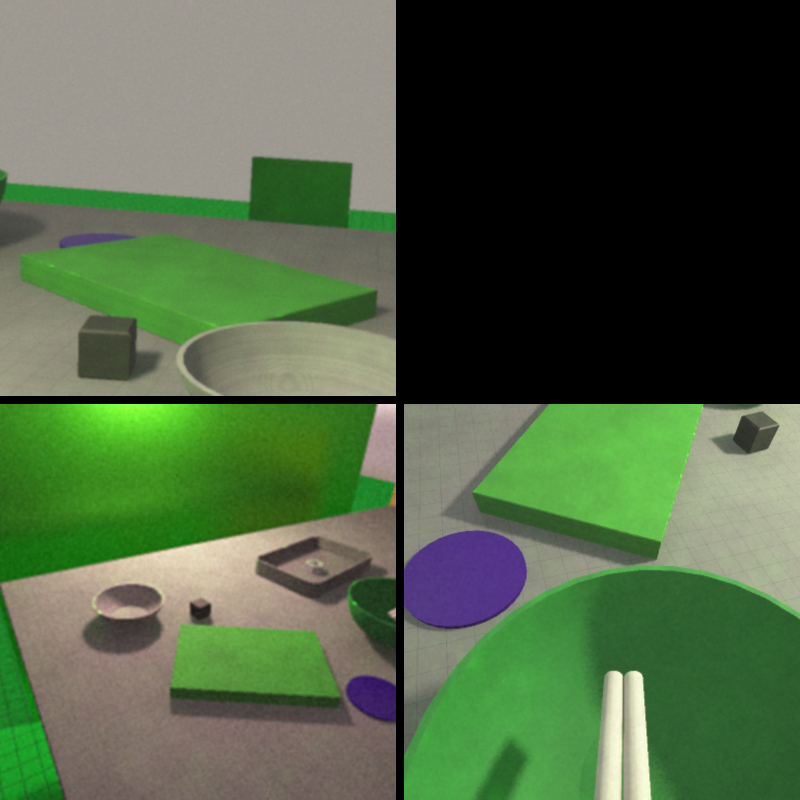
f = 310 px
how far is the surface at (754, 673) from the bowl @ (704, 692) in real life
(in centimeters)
3.1 cm.
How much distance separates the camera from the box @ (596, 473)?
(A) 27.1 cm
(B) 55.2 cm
A
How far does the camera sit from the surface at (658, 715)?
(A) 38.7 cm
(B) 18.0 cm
B
